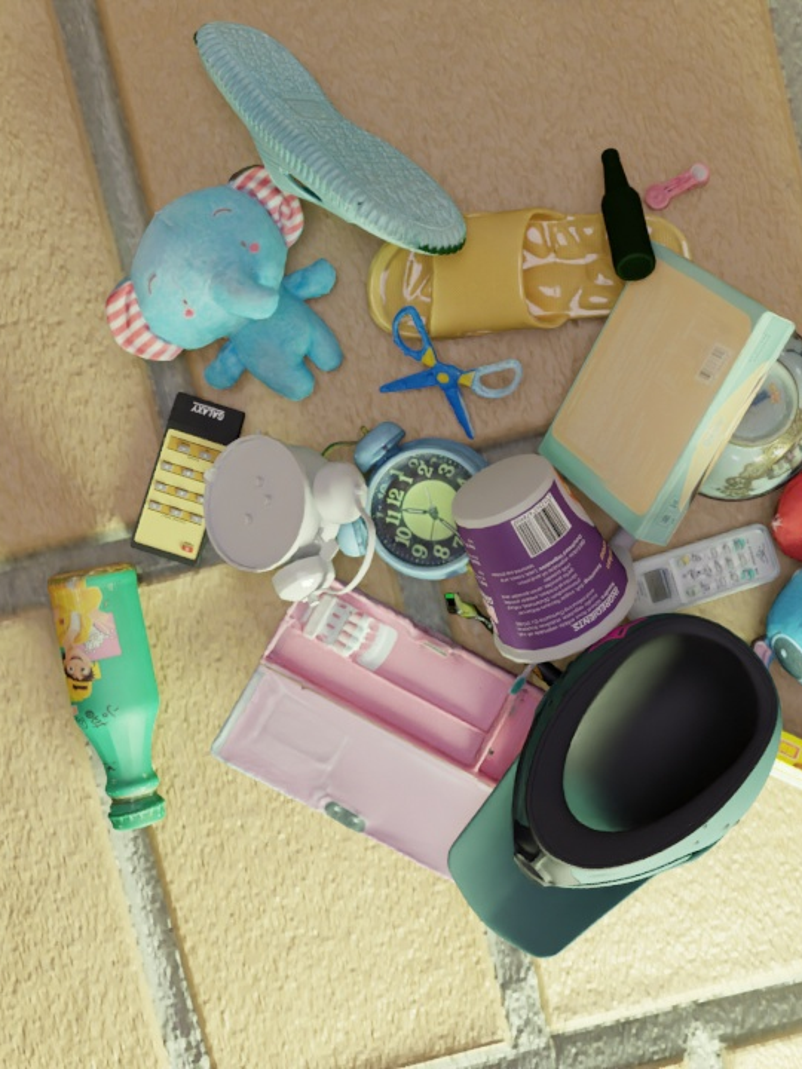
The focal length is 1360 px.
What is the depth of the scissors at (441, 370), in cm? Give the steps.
Opposite edges: (391, 323), (517, 389)
Real size parallel to the image plane ~ 11.4 cm
Apparent size = sqrt((517 - 391)**2 + (389 - 323)**2) = 142 px
Depth = focal length * real size / apparent size = 1360 * 11.4 / 142 = 109.2 cm
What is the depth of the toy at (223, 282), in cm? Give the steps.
Opposite edges: (111, 292), (330, 291)
Real size parallel to the image plane ~ 17.1 cm
Apparent size = sqrt((330 - 111)**2 + (292 - 291)**2) = 219 px
Depth = focal length * real size / apparent size = 1360 * 17.1 / 219 = 106.2 cm
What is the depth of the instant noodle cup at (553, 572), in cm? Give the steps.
Opposite edges: (512, 456), (578, 652)
Real size parallel to the image plane ~ 15.8 cm
Apparent size = sqrt((578 - 512)**2 + (652 - 456)**2) = 207 px
Depth = focal length * real size / apparent size = 1360 * 15.8 / 207 = 103.8 cm
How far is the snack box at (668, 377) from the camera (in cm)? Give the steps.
Opposite edges: (729, 284), (597, 506)
Real size parallel to the image plane ~ 19.8 cm
Apparent size = sqrt((729 - 597)**2 + (506 - 284)**2) = 258 px
Depth = focal length * real size / apparent size = 1360 * 19.8 / 258 = 104.4 cm
